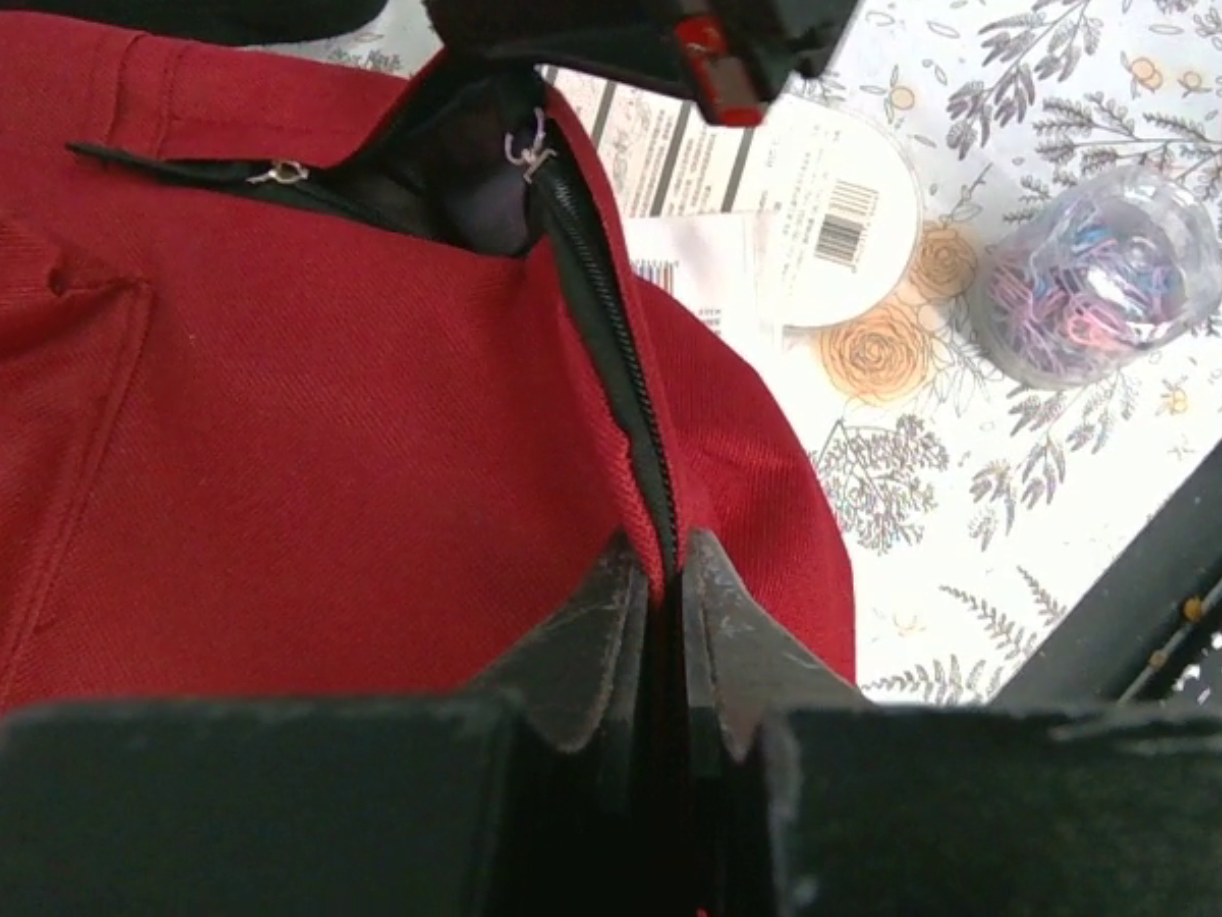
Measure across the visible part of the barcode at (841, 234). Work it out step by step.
Actual size ≈ 2.6 cm
Edges: (832, 262), (858, 185)
Size in the image = sqrt((858 - 832)^2 + (262 - 185)^2) = 81 px
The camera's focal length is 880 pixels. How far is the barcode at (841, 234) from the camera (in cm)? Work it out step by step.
Distance = focal length * actual size / size in the image = 880 * 2.6 / 81 = 28.2 cm
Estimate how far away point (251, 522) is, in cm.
18.3
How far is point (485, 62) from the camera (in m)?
0.19
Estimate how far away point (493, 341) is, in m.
0.20
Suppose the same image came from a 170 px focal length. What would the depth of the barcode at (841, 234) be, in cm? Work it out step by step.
Distance = focal length * actual size / size in the image = 170 * 2.6 / 81 = 5.5 cm
